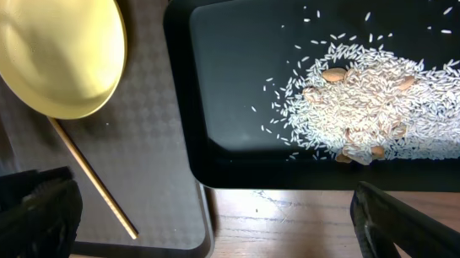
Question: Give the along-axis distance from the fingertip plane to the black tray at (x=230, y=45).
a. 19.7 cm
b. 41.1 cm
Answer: a

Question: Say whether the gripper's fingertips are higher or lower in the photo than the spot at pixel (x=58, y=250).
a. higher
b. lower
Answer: a

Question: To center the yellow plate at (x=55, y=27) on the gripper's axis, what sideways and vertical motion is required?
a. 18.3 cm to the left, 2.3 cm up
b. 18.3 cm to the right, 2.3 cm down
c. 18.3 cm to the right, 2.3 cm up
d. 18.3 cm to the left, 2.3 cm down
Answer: a

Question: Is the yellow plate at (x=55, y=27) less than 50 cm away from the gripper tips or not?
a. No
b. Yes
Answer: b

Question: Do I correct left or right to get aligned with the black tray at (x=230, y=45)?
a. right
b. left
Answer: a

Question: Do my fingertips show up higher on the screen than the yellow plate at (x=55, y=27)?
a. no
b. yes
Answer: a

